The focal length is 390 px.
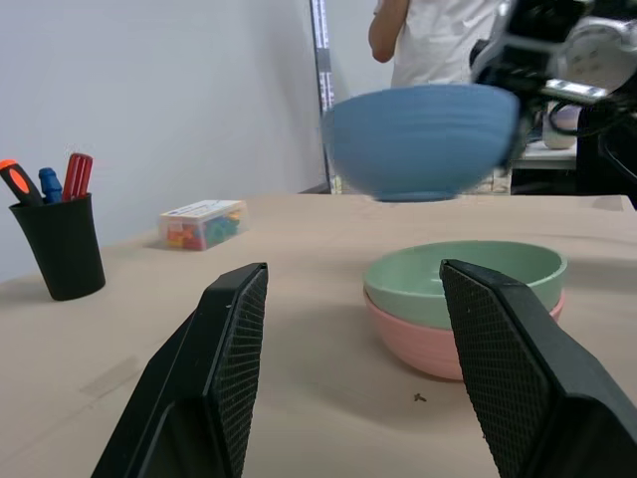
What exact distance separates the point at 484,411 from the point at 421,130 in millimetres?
182

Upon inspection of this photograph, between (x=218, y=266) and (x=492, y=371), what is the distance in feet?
1.637

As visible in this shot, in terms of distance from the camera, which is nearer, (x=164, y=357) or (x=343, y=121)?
(x=164, y=357)

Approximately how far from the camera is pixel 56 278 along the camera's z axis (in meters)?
0.477

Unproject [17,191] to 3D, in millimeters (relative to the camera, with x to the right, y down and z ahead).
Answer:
(-357, -58, 462)

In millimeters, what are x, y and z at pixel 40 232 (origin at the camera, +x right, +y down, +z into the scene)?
(-321, -9, 450)

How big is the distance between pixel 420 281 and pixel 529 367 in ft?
0.870

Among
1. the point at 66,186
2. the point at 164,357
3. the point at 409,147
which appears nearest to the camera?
the point at 164,357

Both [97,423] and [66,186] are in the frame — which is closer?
[97,423]

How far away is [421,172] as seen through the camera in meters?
0.243

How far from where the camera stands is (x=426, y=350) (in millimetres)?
234

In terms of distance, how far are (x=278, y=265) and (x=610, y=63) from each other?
1.289 feet

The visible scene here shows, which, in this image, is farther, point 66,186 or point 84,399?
point 66,186

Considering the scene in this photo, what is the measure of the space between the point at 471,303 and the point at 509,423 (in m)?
0.025

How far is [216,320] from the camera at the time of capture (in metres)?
0.071

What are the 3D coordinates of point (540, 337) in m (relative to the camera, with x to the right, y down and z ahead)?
(0.036, 0.016, 0.064)

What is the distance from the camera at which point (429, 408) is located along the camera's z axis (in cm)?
23.9

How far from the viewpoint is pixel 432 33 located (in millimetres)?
1004

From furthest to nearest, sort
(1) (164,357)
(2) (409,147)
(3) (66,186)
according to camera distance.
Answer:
1. (3) (66,186)
2. (2) (409,147)
3. (1) (164,357)

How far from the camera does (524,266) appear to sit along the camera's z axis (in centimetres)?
28.3

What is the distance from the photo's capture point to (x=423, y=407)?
0.790 ft

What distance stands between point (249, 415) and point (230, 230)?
1.996 ft

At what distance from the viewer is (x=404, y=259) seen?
1.030ft
